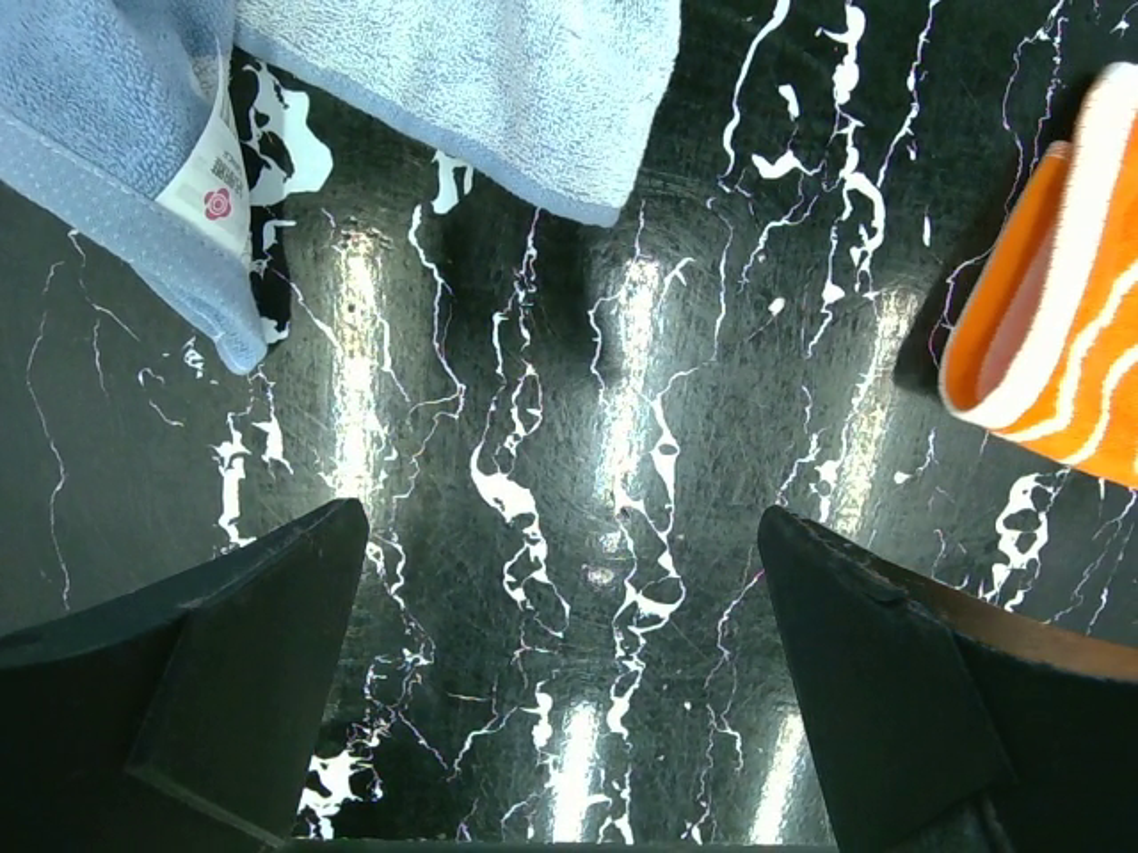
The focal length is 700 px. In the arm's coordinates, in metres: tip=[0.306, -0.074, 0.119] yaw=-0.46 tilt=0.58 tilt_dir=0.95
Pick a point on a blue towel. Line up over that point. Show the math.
Blue towel: at (536, 89)
Where the gripper would land: (534, 399)
Error right in the picture ~ -0.001 m
Error up in the picture ~ 0.099 m
Picture right, in the arm's axes = (cos(yaw), sin(yaw)) = (cos(-0.46), sin(-0.46)) = (0.896, -0.444)
Picture up, in the arm's axes = (-sin(yaw), cos(yaw)) = (0.444, 0.896)
Move = error right * picture right + error up * picture up = -0.001 * (0.896, -0.444) + 0.099 * (0.444, 0.896) = (0.043, 0.089) m
Goal = tip + move = (0.306, -0.074) + (0.043, 0.089) = (0.349, 0.015) m
Distance to move = sqrt(0.043**2 + 0.089**2) = 0.099 m
Already lined up (within 0.02 m)? 0.099 >= 0.02, so no
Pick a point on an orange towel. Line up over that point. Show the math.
Orange towel: at (1041, 356)
Where the gripper would land: (534, 399)
Error right in the picture ~ 0.169 m
Error up in the picture ~ 0.021 m
Picture right, in the arm's axes = (cos(yaw), sin(yaw)) = (cos(-0.46), sin(-0.46)) = (0.896, -0.444)
Picture up, in the arm's axes = (-sin(yaw), cos(yaw)) = (0.444, 0.896)
Move = error right * picture right + error up * picture up = 0.169 * (0.896, -0.444) + 0.021 * (0.444, 0.896) = (0.161, -0.056) m
Goal = tip + move = (0.306, -0.074) + (0.161, -0.056) = (0.467, -0.130) m
Distance to move = sqrt(0.161**2 + (-0.056)**2) = 0.170 m
Already lined up (within 0.02 m)? 0.170 >= 0.02, so no
